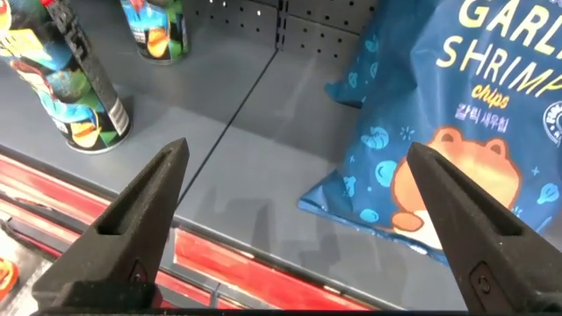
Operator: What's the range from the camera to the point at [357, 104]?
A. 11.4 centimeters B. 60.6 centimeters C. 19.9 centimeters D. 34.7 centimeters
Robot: D. 34.7 centimeters
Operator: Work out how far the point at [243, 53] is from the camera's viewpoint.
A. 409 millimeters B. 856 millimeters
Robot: A. 409 millimeters
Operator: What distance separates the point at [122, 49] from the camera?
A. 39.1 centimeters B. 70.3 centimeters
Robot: A. 39.1 centimeters
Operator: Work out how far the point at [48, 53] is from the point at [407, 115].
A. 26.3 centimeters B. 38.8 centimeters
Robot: A. 26.3 centimeters
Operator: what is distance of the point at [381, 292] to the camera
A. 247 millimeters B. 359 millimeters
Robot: A. 247 millimeters
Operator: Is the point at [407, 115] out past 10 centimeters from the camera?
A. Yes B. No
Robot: A. Yes
